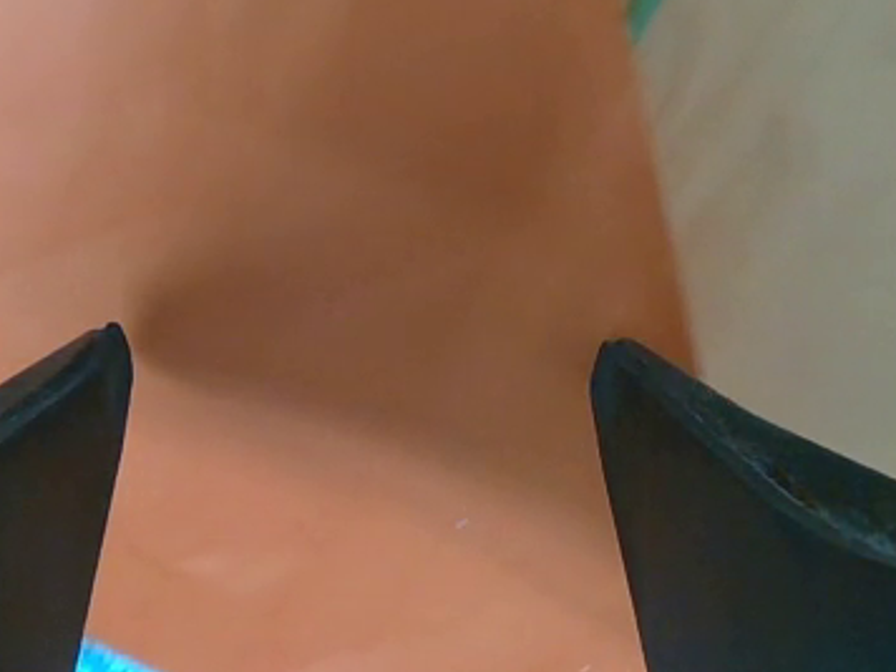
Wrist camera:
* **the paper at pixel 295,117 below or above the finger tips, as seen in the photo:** above
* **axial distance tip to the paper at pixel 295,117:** 5cm
